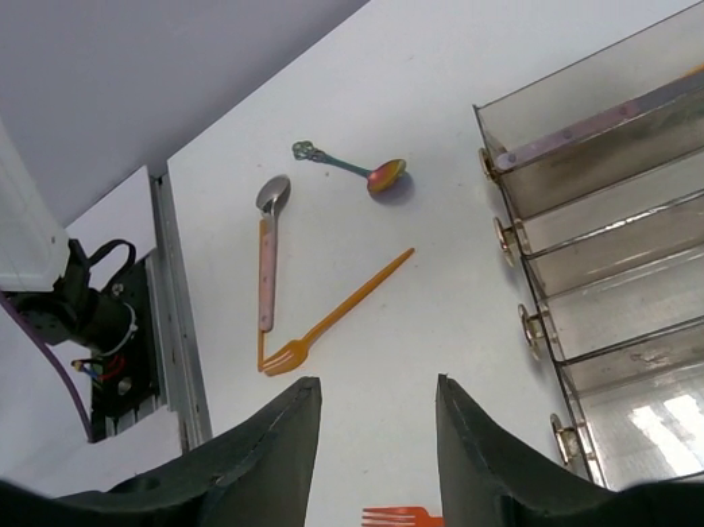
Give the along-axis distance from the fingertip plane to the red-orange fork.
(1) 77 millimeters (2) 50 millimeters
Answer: (2)
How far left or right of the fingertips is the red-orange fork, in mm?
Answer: 6 millimeters right
